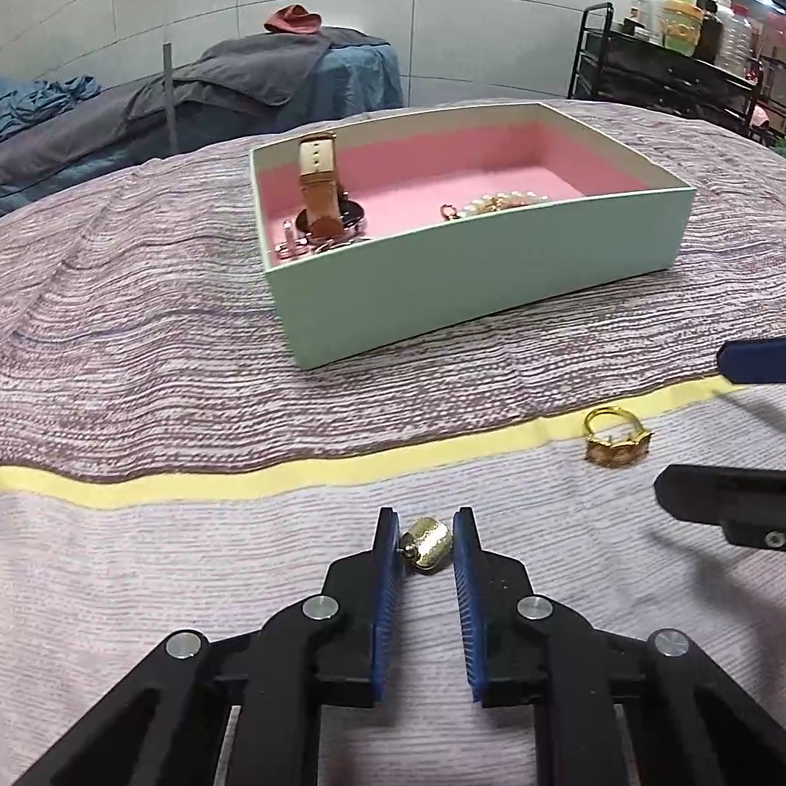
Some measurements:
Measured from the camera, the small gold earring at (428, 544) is 12.1cm away.
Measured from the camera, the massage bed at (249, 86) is 61.5cm away.
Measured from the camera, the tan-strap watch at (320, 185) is 19.6cm away.
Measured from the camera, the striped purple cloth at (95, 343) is 17.6cm away.
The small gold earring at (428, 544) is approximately 1.6cm in width.
